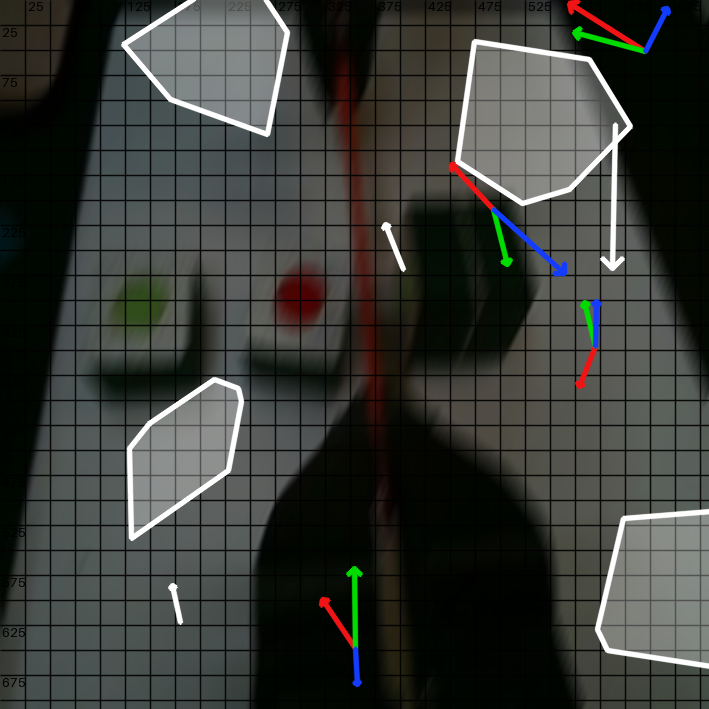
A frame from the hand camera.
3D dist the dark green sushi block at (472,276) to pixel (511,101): 0.144 meters.
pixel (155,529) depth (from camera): 0.177 meters.
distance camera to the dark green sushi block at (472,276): 0.170 meters.
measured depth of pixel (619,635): 0.169 meters.
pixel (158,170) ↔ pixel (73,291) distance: 0.062 meters.
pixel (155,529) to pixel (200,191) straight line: 0.126 meters.
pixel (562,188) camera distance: 0.249 meters.
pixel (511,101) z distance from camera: 0.271 meters.
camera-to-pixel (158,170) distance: 0.240 meters.
